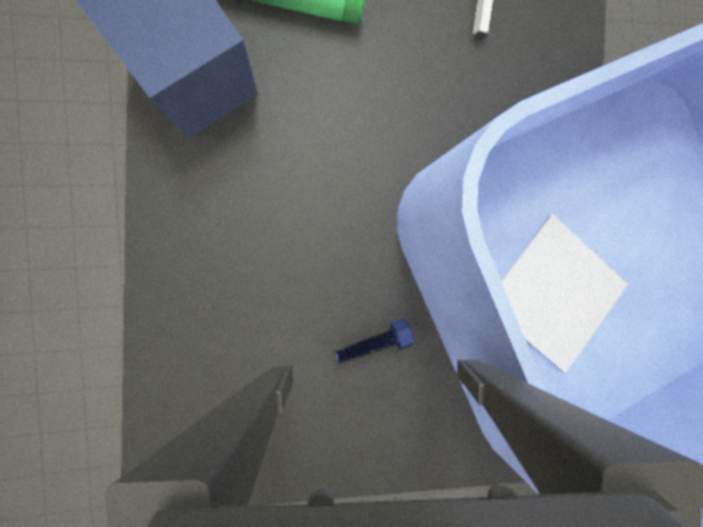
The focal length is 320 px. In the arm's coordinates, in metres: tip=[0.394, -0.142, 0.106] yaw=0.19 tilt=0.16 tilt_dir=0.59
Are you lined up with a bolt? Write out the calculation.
Bolt: pixel (378, 342)
Going straight down, the gripper lands at: (360, 348)
Gap right in the image ≈ 0.011 m
Gap up in the image ≈ 0.003 m
Image right, in the arm's axes = (cos(yaw), sin(yaw)) = (cos(0.19), sin(0.19)) = (0.982, 0.189)
Image up, in the arm's axes = (-sin(yaw), cos(yaw)) = (-0.189, 0.982)
Move = gap right × image right + gap up × image up = 0.011 × (0.982, 0.189) + 0.003 × (-0.189, 0.982) = (0.010, 0.005) m
Target = tip + move = (0.394, -0.142) + (0.010, 0.005) = (0.404, -0.137) m
Distance to move = √(0.010² + 0.005²) = 0.011 m
Lined up (within 0.02 m)? 0.011 < 0.02, so yes
